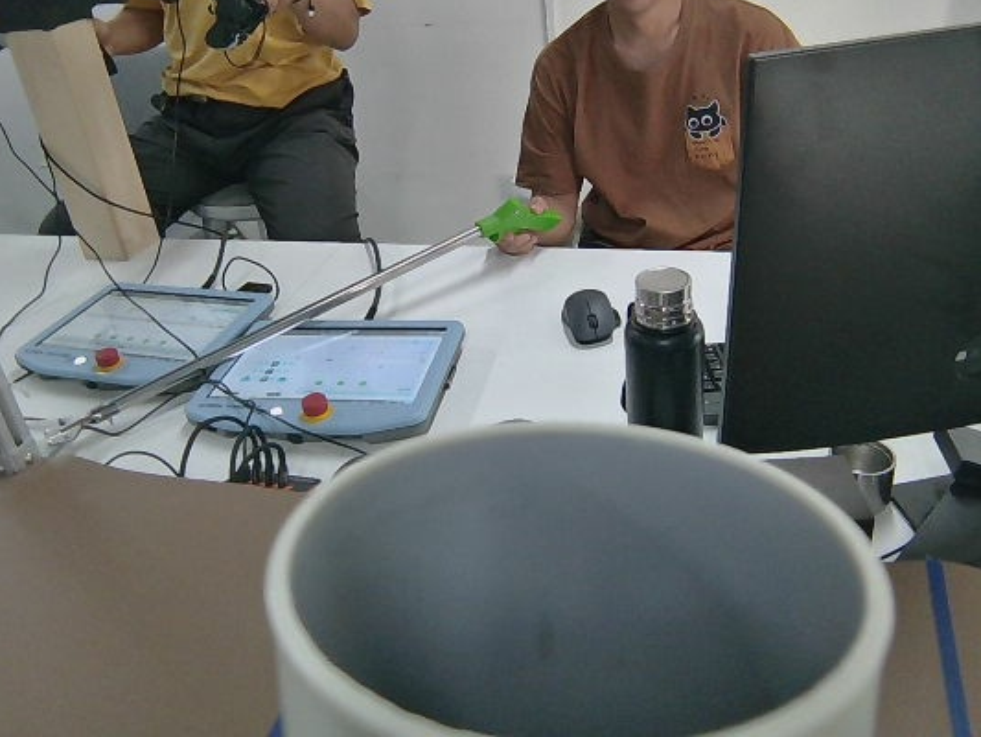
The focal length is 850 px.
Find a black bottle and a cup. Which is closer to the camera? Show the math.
Black bottle: pixel (665, 332), depth ≈ 73.8 cm
Cup: pixel (514, 579), depth ≈ 15.5 cm
Compare the depths: 15.5 < 73.8
Closer: cup
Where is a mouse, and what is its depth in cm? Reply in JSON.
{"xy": [588, 314], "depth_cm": 109.2}
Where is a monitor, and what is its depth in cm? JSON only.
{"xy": [902, 247], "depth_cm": 57.6}
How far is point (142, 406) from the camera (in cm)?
105.5
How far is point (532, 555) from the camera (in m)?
0.155
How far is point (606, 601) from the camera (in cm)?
15.4
